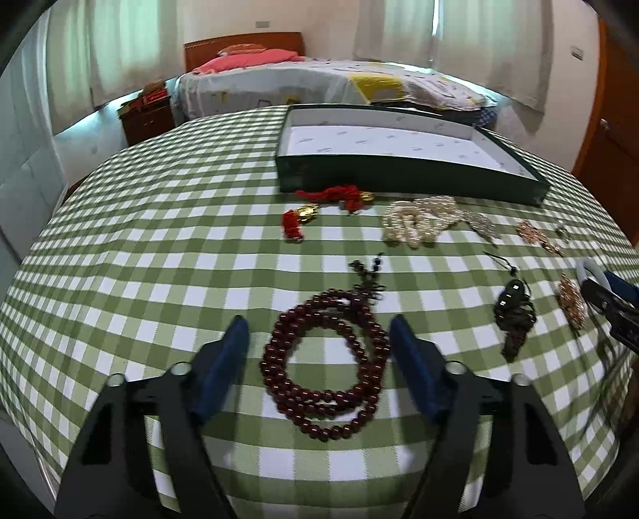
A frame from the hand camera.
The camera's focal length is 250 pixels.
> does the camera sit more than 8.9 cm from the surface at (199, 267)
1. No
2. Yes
2. Yes
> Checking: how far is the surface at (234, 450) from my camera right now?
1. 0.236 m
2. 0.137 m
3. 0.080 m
3. 0.080 m
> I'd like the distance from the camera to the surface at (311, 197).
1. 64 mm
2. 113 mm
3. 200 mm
3. 200 mm
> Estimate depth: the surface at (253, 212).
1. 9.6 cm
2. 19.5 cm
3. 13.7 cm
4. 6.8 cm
2. 19.5 cm
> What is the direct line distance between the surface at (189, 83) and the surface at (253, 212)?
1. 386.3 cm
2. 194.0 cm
2. 194.0 cm
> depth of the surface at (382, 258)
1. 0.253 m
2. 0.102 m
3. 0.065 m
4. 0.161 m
4. 0.161 m
